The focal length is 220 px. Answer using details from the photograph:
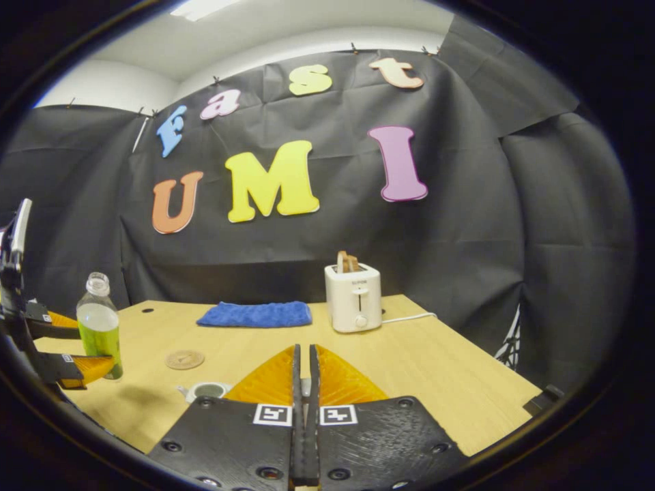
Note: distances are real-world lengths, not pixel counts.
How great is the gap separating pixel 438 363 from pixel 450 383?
6.7 cm

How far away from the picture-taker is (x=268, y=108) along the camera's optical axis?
772mm

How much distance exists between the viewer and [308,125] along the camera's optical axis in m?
0.74

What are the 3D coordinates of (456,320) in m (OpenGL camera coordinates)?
(0.463, -0.292, -0.633)

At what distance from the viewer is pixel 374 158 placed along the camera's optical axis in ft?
2.19

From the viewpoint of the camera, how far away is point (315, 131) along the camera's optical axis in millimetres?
730

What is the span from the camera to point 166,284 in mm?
790

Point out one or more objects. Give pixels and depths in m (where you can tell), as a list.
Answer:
- round coaster (184,359): 0.319 m
- bottle (98,324)
- teapot (207,390)
- folded blue cloth (255,314): 0.604 m
- white toaster (353,298): 0.482 m
- wooden table (436,372): 0.268 m

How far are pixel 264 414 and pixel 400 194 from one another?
695 millimetres

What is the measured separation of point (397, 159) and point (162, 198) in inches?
40.73

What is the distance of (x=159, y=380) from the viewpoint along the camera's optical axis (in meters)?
0.23

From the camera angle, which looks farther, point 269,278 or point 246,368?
point 269,278

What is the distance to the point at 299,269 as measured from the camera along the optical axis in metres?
0.73

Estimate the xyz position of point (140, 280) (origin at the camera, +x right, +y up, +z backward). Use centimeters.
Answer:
(-98.7, -20.5, -82.2)

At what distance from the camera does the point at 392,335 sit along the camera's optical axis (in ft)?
1.48

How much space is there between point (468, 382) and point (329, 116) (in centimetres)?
98.0

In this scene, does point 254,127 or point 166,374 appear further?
point 254,127

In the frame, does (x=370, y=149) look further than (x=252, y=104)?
No
